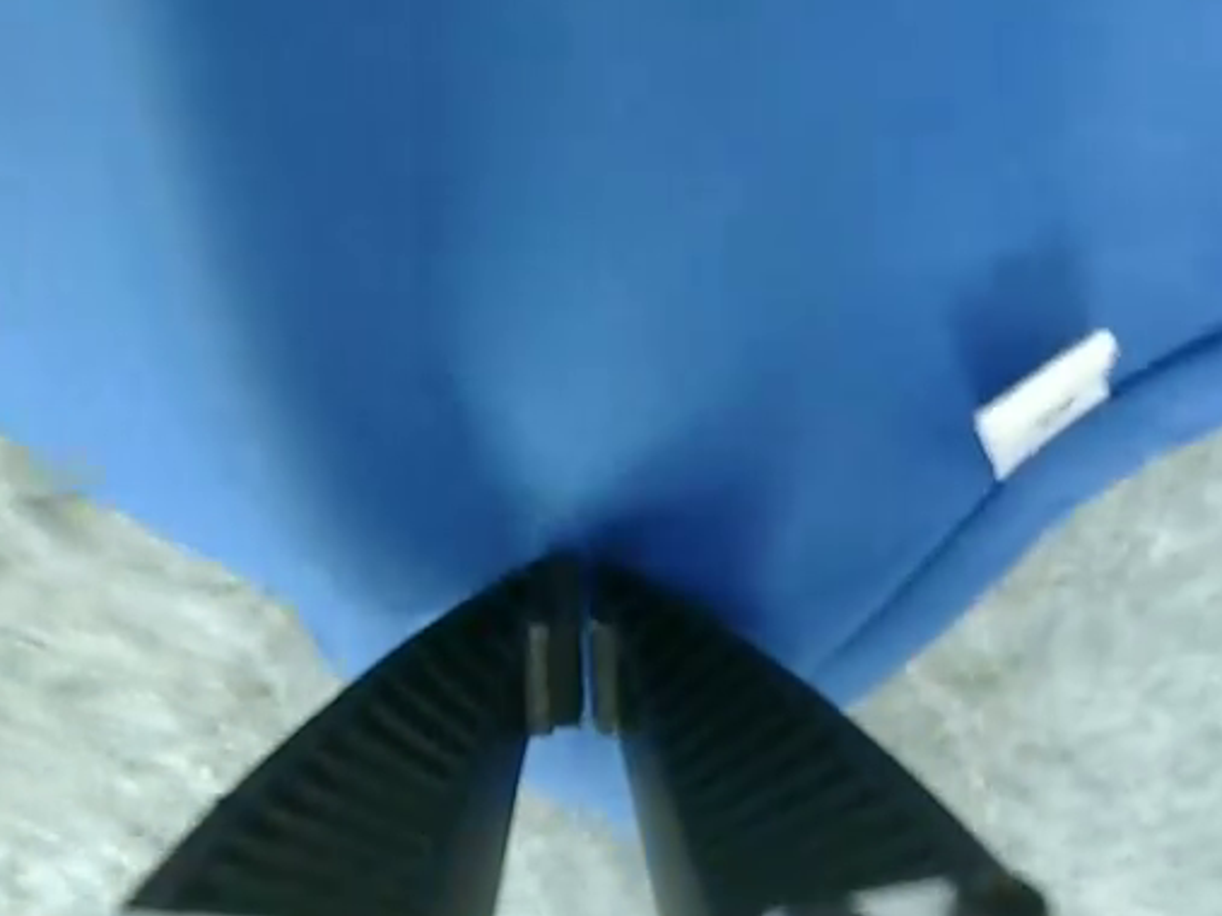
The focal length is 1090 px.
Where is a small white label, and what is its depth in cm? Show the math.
Pixel: (1049, 406)
Edge pixels: (983, 451), (1117, 344)
Span in pixels = √((1117 - 983)² + (451 - 344)²) = 171 px
Physical span ≈ 1.9 cm
Distance from the camera = focal length · physical span / span in pixels = 1090 · 1.9 / 171 = 12.1 cm
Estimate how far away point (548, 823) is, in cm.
18.2
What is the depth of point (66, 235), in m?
0.109
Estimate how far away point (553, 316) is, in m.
0.118
